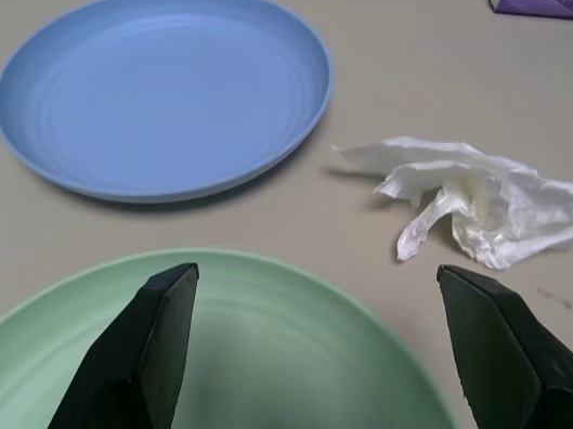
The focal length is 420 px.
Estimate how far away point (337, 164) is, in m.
0.239
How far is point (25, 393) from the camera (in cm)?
16.5
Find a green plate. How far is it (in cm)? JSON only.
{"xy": [256, 360], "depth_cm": 17.4}
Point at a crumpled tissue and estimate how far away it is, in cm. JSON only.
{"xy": [494, 204], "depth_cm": 18.4}
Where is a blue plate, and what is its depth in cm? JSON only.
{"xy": [165, 94], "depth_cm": 26.4}
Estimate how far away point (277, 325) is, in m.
0.182
